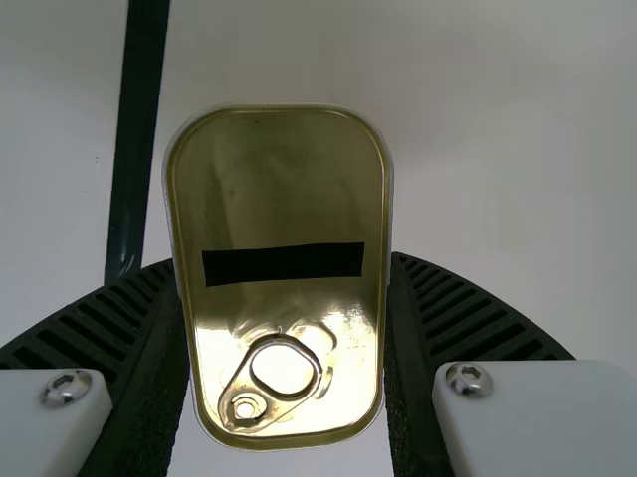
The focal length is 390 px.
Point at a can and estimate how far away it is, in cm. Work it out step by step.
Pixel: (277, 189)
Edges: (275, 105), (286, 448)
Span in pixels = √((286 - 275)² + (448 - 105)²) = 343 px
Physical span ≈ 9.3 cm
Depth = focal length × physical span / span in pixels = 390 × 9.3 / 343 = 10.6 cm
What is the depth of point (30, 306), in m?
0.20
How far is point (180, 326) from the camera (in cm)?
9.8
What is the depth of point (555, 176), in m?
0.21
